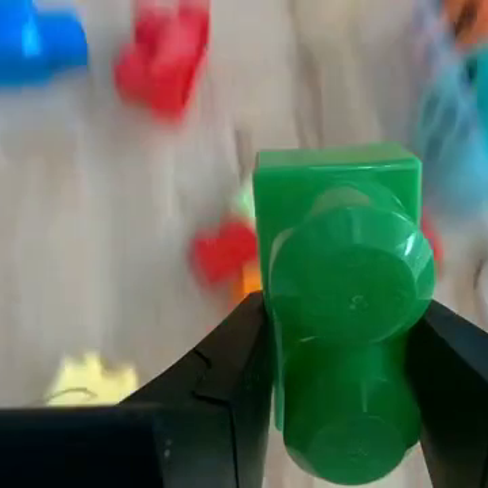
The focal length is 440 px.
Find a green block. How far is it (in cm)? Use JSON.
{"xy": [342, 293], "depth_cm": 7.3}
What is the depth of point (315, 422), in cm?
7.8
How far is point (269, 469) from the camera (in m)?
0.224
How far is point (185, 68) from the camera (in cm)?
23.3
